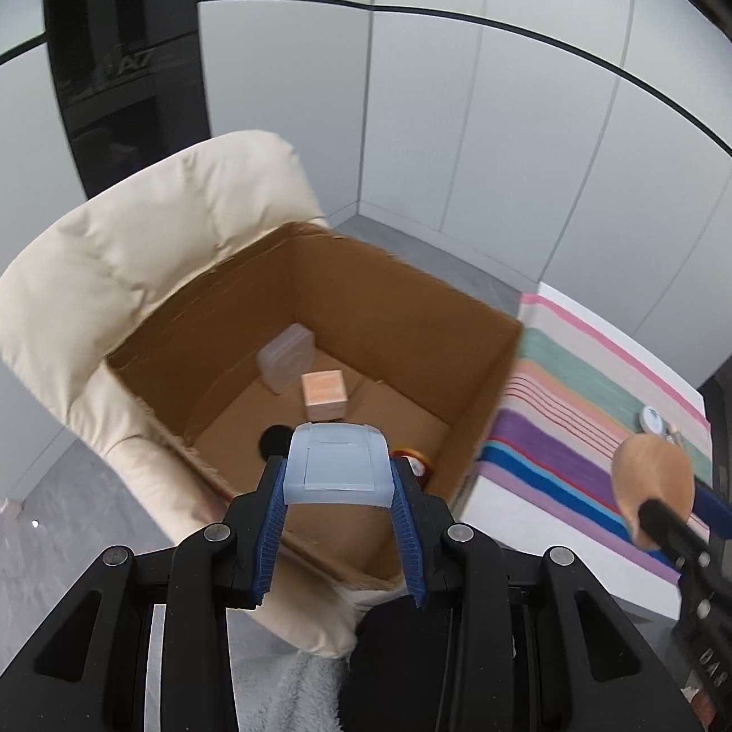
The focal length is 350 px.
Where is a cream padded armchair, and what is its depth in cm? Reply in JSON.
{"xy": [140, 247], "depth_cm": 36.7}
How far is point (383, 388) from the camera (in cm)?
50.6
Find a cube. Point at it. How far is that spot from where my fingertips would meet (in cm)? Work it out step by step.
Where the fingertips would meet: pixel (335, 470), depth: about 13.1 cm
Cube: pixel (325, 395), depth: about 44.3 cm
Forward = object depth - fingertip depth = 44.3 - 13.1 = 31.2 cm
Right of the fingertips: about -1.3 cm
Down from the fingertips: about -1.6 cm
Distance = sqrt(forward^2 + right^2 + down^2) = sqrt(31.2^2 + (-1.3)^2 + (-1.6)^2) = 31.3 cm
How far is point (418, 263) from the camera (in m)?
1.348
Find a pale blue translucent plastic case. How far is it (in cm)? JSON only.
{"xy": [336, 464], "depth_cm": 11.5}
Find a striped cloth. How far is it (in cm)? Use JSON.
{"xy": [592, 405], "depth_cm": 46.0}
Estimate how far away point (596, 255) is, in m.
0.945
